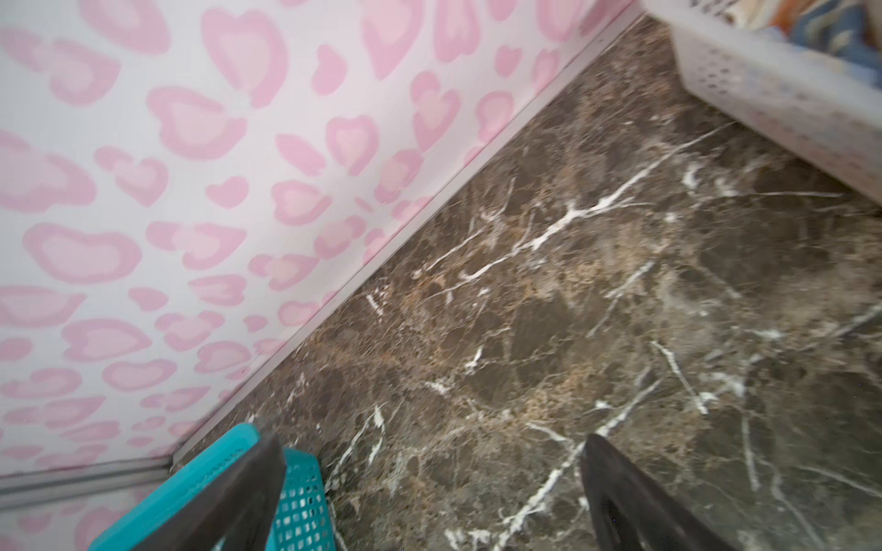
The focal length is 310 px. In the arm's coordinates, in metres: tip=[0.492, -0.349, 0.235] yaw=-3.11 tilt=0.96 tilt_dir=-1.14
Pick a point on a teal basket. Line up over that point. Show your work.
Teal basket: at (301, 525)
Where the gripper would land: (546, 426)
Error right in the picture ≈ -0.235 m
Error up in the picture ≈ -0.085 m
Picture right, in the arm's axes = (cos(yaw), sin(yaw)) = (cos(-3.11), sin(-3.11)) = (-1.000, -0.032)
Picture up, in the arm's axes = (-sin(yaw), cos(yaw)) = (0.032, -1.000)
Move = error right * picture right + error up * picture up = -0.235 * (-1.000, -0.032) + (-0.085) * (0.032, -1.000) = (0.232, 0.093) m
Target = tip + move = (0.492, -0.349) + (0.232, 0.093) = (0.724, -0.256) m
Length of the move = sqrt(0.232^2 + 0.093^2) = 0.250 m
Lined up already (within 0.02 m)? 0.250 >= 0.02, so no
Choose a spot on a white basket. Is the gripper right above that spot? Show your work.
White basket: at (758, 64)
Where the gripper would land: (546, 426)
Error right in the picture ≈ 0.165 m
Error up in the picture ≈ 0.187 m
Picture right, in the arm's axes = (cos(yaw), sin(yaw)) = (cos(-3.11), sin(-3.11)) = (-1.000, -0.032)
Picture up, in the arm's axes = (-sin(yaw), cos(yaw)) = (0.032, -1.000)
Move = error right * picture right + error up * picture up = 0.165 * (-1.000, -0.032) + 0.187 * (0.032, -1.000) = (-0.159, -0.192) m
Target = tip + move = (0.492, -0.349) + (-0.159, -0.192) = (0.333, -0.541) m
Length of the move = sqrt((-0.159)^2 + (-0.192)^2) = 0.249 m
Lined up (within 0.02 m)? 0.249 >= 0.02, so no
